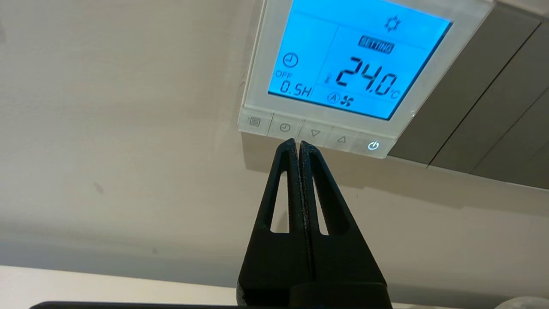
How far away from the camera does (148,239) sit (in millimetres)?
250

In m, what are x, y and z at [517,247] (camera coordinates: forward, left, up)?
(0.261, -0.230, -0.085)

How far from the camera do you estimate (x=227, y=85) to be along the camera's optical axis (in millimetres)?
148

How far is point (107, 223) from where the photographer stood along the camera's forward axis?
233 millimetres

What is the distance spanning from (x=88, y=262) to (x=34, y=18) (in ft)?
0.704

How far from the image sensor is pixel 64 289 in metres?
0.225

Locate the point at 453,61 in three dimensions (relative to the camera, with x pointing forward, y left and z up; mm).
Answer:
(123, -80, 43)

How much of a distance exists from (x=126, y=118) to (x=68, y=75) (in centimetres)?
3.4

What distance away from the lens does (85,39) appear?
5.17 inches

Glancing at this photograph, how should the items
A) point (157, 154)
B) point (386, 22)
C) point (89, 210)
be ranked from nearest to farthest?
point (386, 22), point (157, 154), point (89, 210)

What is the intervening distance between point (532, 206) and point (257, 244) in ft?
0.829

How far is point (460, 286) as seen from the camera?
0.315 metres

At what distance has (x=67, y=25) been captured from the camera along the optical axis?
12.7cm

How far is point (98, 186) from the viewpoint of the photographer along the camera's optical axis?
202mm

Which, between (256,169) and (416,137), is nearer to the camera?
(416,137)

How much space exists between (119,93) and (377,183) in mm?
174

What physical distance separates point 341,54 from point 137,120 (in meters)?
0.120

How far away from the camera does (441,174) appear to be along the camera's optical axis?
7.64 inches

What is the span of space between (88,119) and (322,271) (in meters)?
0.161

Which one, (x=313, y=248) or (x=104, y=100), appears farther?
(x=104, y=100)

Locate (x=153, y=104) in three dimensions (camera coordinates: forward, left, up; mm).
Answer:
(156, 68, 30)

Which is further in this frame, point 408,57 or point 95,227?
point 95,227

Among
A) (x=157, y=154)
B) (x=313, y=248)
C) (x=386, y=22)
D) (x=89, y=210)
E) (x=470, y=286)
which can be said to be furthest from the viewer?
(x=470, y=286)
